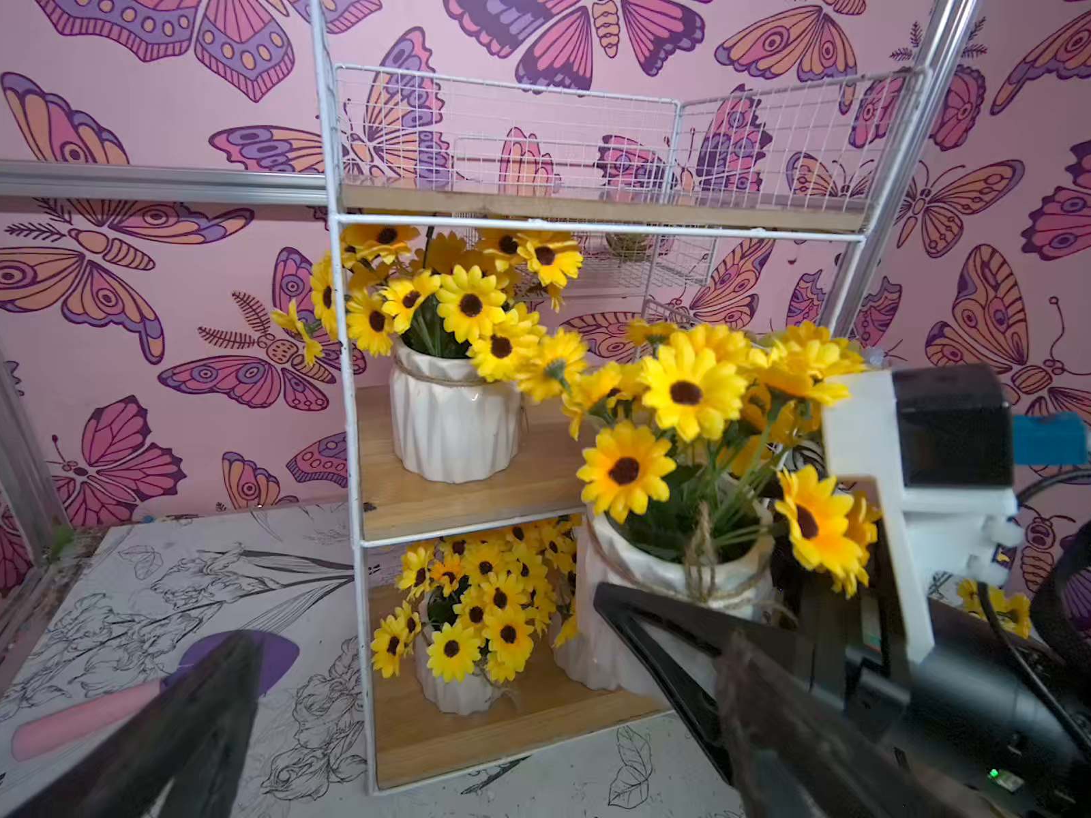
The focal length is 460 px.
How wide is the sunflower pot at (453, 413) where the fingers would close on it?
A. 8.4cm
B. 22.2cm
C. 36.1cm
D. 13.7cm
A
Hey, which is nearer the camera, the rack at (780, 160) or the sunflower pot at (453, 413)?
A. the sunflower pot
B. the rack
A
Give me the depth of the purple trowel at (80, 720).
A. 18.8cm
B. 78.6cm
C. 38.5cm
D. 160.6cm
C
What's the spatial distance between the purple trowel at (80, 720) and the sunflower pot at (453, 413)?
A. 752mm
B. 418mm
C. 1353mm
B
